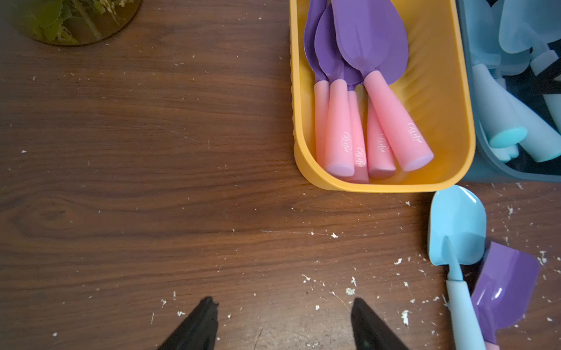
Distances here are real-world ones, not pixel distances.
<question>how far away is the point at (378, 223) from the point at (324, 277)</question>
<answer>About 8.4 centimetres.</answer>
<question>Where along the depth axis is the point at (324, 277), counting from the camera?</question>
<answer>About 20.8 centimetres.</answer>
<question>How far away from the viewer does the point at (378, 223) sit?</question>
<answer>About 22.4 centimetres.</answer>
<question>How far back from the lens is the point at (132, 163)?</question>
<answer>About 19.8 centimetres.</answer>
<question>The point at (76, 315) is how far from the point at (494, 298)?</question>
<answer>About 43.0 centimetres.</answer>
<question>Find the real distance, not the image one, between the point at (292, 322) and the point at (132, 163).</question>
<answer>About 22.1 centimetres.</answer>
<question>Compute the depth of the point at (494, 298) in camera coordinates.</question>
<answer>About 22.2 centimetres.</answer>
